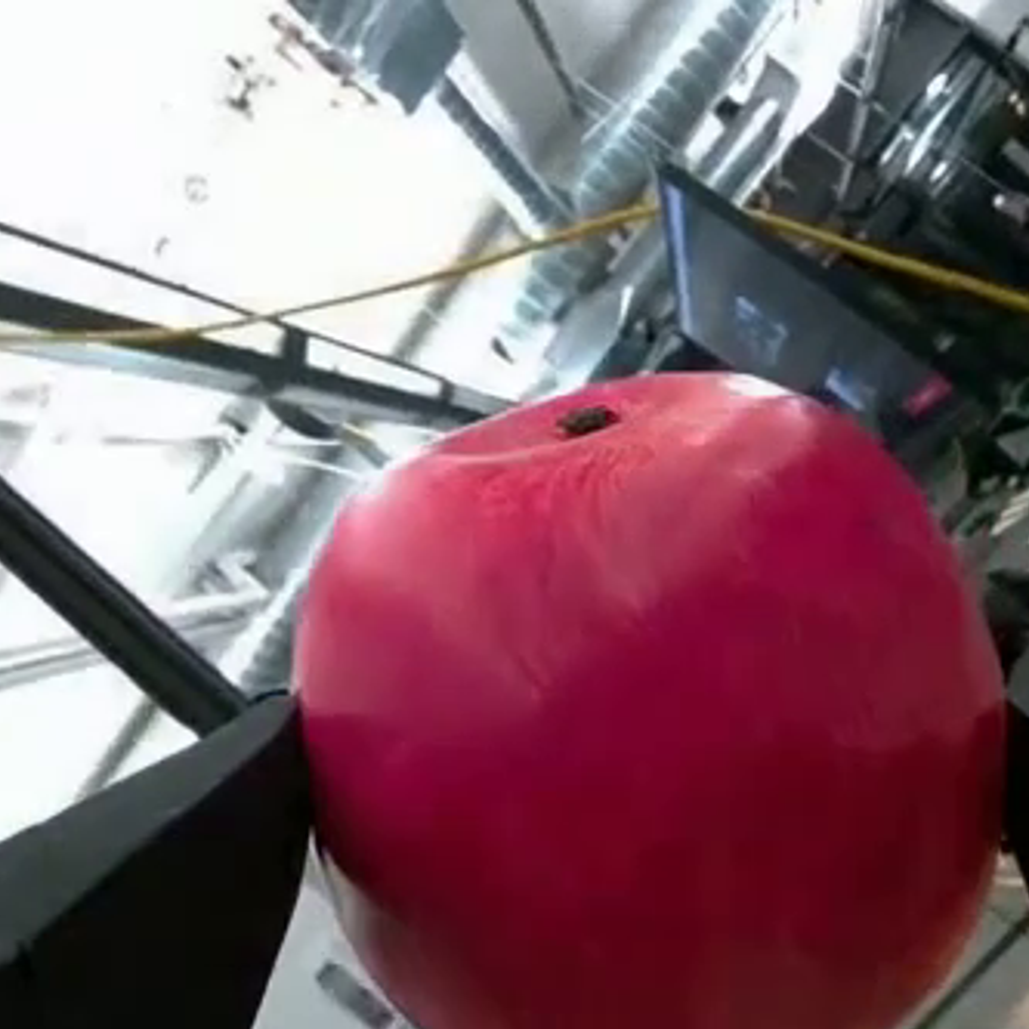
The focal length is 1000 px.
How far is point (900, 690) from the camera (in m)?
0.087
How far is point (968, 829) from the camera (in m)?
0.093
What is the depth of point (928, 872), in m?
0.089
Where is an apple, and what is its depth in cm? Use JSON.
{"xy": [653, 733], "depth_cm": 8.3}
